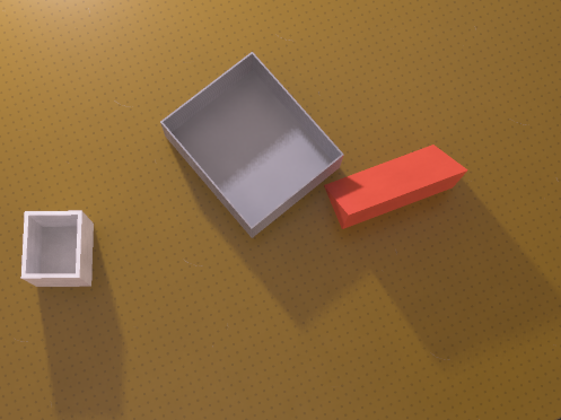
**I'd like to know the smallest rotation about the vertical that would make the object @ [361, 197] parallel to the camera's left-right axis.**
Around 21°

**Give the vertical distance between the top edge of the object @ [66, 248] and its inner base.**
Around 5 cm

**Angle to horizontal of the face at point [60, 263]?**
Around 0°

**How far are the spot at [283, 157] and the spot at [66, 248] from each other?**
Around 27 cm

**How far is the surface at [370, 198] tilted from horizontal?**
Around 48°

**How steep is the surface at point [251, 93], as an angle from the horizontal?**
Around 0°

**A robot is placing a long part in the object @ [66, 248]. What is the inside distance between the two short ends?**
Around 6 cm

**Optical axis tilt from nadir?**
Around 16°

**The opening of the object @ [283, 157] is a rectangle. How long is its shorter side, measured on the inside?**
Around 13 cm

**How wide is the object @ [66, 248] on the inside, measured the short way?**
Around 5 cm

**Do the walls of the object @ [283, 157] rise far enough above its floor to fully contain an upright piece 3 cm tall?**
Yes

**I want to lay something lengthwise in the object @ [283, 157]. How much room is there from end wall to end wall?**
Around 15 cm

